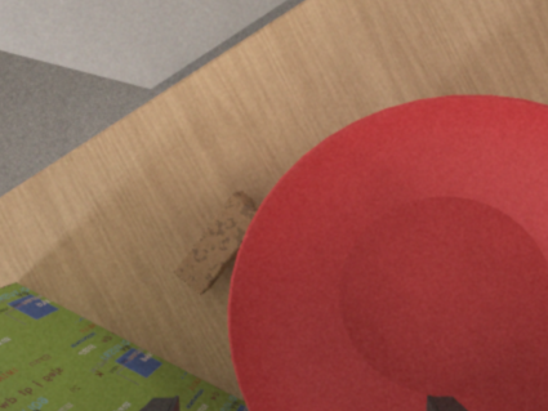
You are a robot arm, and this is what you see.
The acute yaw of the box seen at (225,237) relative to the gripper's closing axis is 51°.
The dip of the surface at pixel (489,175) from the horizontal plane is 33°.
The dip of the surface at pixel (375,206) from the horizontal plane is 29°.
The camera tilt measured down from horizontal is 74°.
